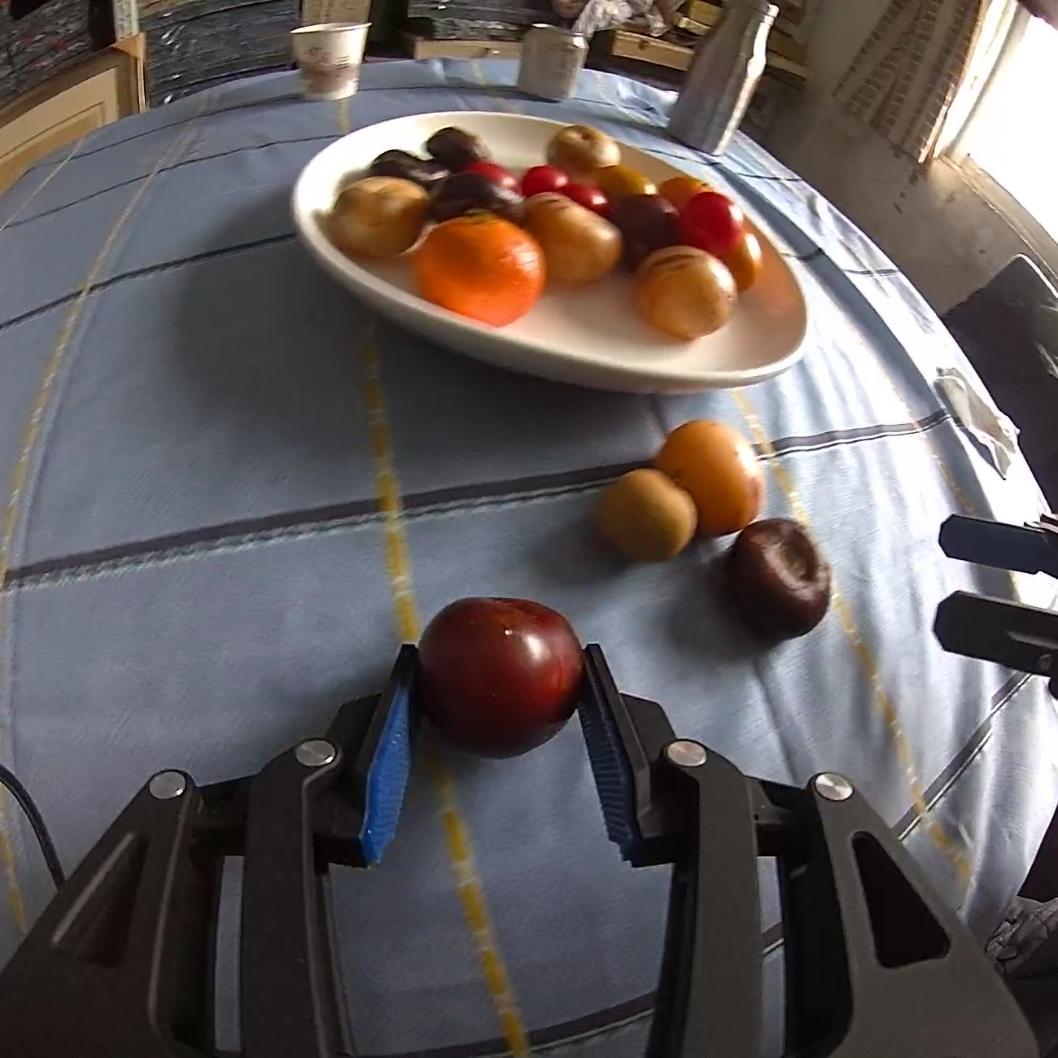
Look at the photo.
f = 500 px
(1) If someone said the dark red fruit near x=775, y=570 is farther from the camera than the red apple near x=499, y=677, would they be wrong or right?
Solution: right
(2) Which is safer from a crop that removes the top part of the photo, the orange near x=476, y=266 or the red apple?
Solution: the red apple
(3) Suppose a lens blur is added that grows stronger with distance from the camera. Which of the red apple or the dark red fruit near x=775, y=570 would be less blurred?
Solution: the red apple
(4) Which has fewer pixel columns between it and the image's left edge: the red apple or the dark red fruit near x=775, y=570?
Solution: the red apple
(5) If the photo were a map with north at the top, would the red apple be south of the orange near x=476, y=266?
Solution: yes
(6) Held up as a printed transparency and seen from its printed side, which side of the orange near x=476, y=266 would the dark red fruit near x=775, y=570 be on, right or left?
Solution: right
